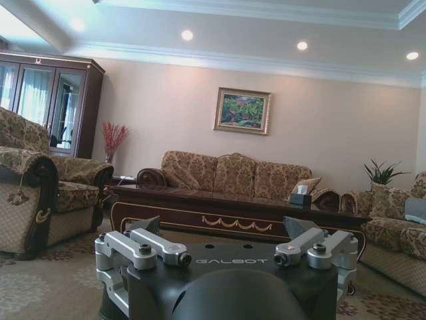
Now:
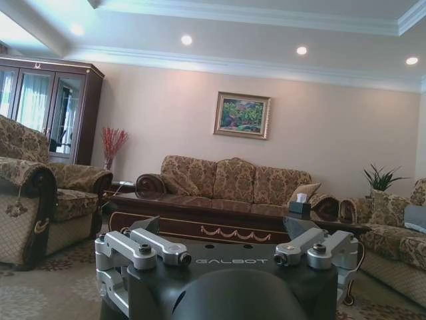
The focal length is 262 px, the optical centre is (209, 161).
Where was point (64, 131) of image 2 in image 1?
[65, 127]
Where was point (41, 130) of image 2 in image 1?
[42, 125]
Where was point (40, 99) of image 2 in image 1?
[40, 95]
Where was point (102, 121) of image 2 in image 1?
[103, 116]
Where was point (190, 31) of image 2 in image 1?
[191, 26]
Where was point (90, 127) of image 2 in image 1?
[91, 123]
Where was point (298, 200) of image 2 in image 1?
[299, 192]
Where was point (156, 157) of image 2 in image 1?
[156, 152]
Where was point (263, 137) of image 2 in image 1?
[263, 132]
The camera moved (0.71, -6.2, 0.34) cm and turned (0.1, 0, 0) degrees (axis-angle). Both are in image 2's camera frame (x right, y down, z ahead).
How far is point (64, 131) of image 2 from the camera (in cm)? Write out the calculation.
In image 1: (65, 127)
Lens distortion: small
With the camera's turn undone = (65, 127) rotated by (-0.1, 0, 0) degrees = (65, 127)
Parallax in y = 127 - 131 = -4 px, too small to triangulate
Depth by eye ≈ 360.9 cm
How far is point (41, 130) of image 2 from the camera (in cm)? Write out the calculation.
In image 1: (42, 125)
Lens distortion: small
With the camera's turn undone = (42, 125) rotated by (-0.1, 0, 0) degrees = (42, 125)
Parallax in y = 125 - 130 = -5 px, too small to triangulate
Depth by eye ≈ 347.3 cm
